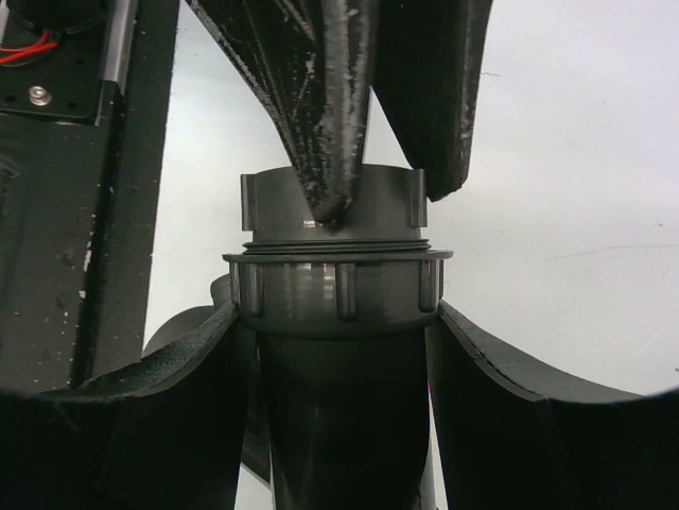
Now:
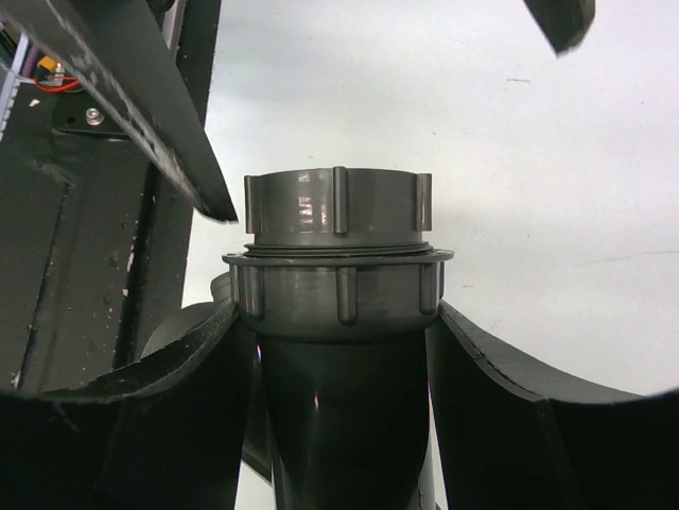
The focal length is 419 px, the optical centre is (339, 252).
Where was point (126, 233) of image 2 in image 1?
[82, 228]
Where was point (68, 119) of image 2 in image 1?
[7, 97]
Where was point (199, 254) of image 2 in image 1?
[166, 250]
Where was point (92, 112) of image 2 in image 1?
[37, 90]
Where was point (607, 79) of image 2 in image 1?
[572, 76]
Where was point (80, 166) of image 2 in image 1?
[23, 152]
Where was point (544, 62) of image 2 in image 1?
[513, 57]
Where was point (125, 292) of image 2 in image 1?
[82, 294]
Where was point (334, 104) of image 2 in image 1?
hidden
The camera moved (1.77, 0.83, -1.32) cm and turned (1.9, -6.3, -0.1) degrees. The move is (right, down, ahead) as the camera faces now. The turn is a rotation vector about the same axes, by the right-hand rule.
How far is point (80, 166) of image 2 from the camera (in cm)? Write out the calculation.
In image 1: (23, 152)
Lens distortion: small
With the camera's turn undone = (23, 152) rotated by (-1.9, 6.3, 0.1) degrees = (92, 173)
Shift in x = 92 - 80 = 12 px
Pixels from centre = 92 - 339 = -247 px
Depth = (focal length * move right - pixels from centre * move ahead) / shift = (419 * 1.77 - (-247) * (-1.32)) / 12 = (741.63 - 326.04) / 12 = 415.59 / 12 = 34.6 cm
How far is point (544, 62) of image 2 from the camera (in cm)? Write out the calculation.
In image 1: (513, 57)
Lens distortion: small
With the camera's turn undone = (513, 57) rotated by (-1.9, 6.3, 0.1) degrees = (567, 64)
Shift in x = 567 - 544 = 23 px
Pixels from centre = 567 - 339 = 228 px
Depth = (focal length * move right - pixels from centre * move ahead) / shift = (419 * 1.77 - 228 * (-1.32)) / 23 = (741.63 - (-300.96)) / 23 = 1042.59 / 23 = 45.3 cm
